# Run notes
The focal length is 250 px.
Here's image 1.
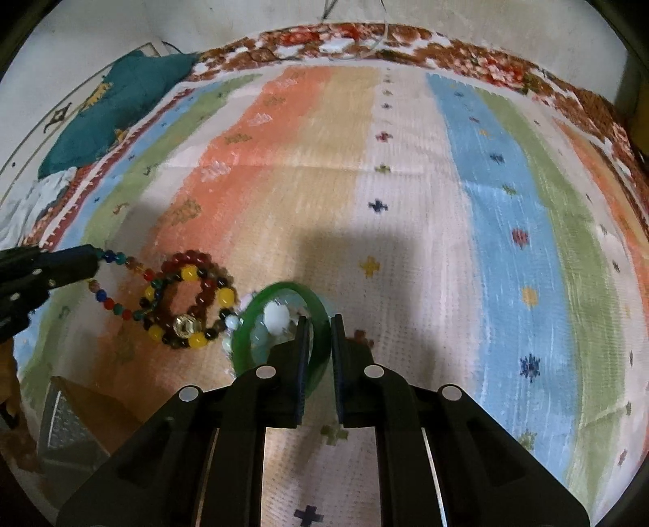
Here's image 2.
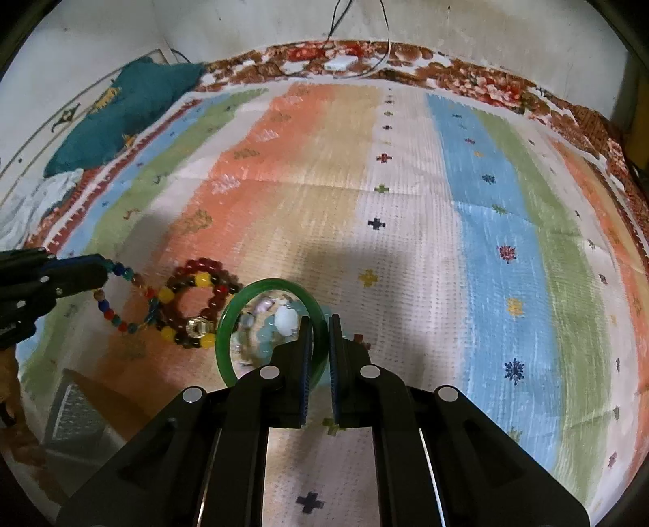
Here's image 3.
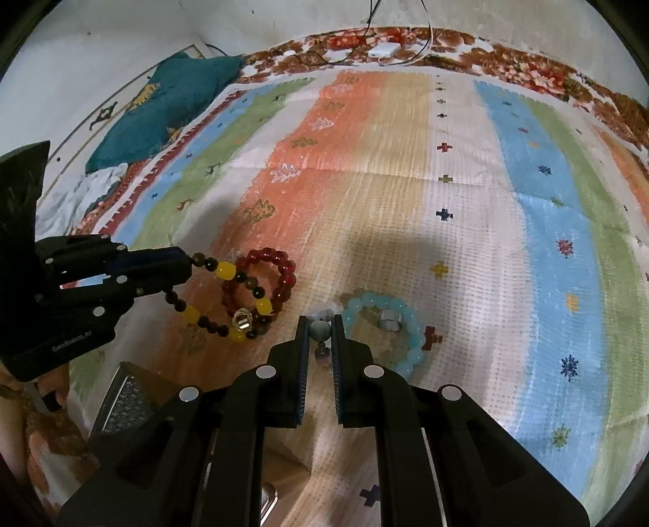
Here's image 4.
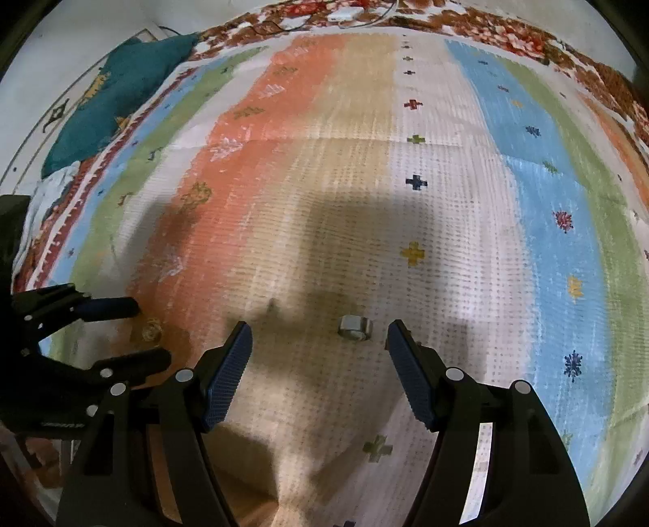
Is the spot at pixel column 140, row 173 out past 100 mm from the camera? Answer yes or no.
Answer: Yes.
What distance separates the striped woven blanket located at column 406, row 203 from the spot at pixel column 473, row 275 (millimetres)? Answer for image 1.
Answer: 84 mm.
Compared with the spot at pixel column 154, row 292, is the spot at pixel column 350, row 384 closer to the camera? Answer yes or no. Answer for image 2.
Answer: Yes.
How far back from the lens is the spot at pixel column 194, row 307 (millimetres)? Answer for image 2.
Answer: 194 mm.
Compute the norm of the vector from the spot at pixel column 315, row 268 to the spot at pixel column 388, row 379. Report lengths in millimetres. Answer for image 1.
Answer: 120 mm.
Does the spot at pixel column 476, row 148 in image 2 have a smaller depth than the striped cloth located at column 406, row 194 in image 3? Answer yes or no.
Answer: No.
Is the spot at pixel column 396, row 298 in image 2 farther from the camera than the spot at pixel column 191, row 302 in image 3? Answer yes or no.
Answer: No.
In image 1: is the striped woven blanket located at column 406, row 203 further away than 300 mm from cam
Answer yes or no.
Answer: No.
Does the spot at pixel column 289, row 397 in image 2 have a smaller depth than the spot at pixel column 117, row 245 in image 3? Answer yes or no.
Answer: Yes.
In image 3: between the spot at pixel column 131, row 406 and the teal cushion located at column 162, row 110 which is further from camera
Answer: The teal cushion located at column 162, row 110.
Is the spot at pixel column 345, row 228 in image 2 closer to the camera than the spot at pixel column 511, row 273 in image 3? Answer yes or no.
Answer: No.
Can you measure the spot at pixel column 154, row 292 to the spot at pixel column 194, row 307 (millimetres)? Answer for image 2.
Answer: 56 mm.
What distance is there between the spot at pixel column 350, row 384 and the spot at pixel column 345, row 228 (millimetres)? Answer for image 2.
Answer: 172 mm.
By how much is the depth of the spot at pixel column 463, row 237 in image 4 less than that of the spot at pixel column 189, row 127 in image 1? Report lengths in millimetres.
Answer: 207 mm.
